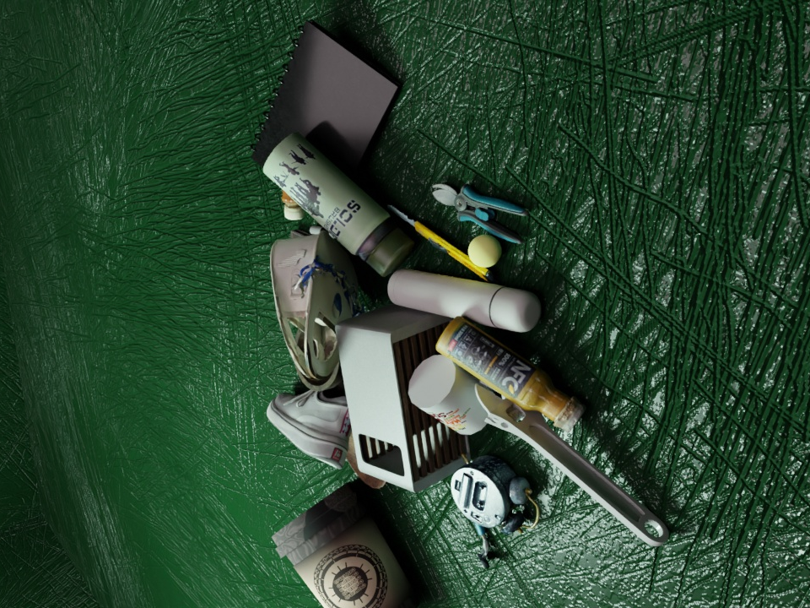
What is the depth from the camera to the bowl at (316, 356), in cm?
125.6
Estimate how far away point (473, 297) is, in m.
0.97
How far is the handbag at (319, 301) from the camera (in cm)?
110.8
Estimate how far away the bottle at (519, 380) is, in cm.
93.5
